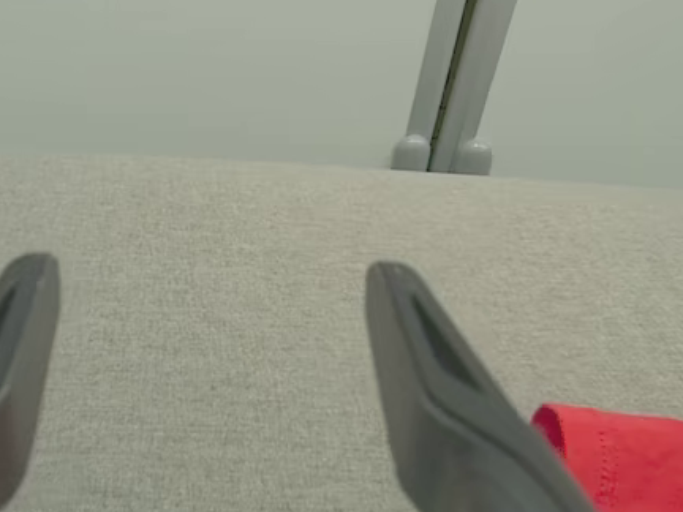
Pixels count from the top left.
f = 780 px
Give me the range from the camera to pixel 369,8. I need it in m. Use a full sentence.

The z-distance from the camera to pixel 369,8 is 0.797 m.

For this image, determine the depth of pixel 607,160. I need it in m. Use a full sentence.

Along the camera's viewing axis, pixel 607,160 is 0.942 m out.

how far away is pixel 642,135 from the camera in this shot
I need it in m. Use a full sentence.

Seen from the camera, pixel 642,135 lies at a depth of 0.932 m.

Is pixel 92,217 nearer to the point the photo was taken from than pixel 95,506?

No

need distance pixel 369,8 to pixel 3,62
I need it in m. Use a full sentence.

The actual distance between pixel 369,8 and pixel 3,62 is close to 0.376 m.

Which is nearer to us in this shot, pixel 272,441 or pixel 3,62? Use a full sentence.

Out of pixel 272,441 and pixel 3,62, closest to the camera is pixel 272,441.

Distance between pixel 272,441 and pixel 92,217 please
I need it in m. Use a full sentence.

A straight line from pixel 272,441 to pixel 92,217 would be 0.165 m long.

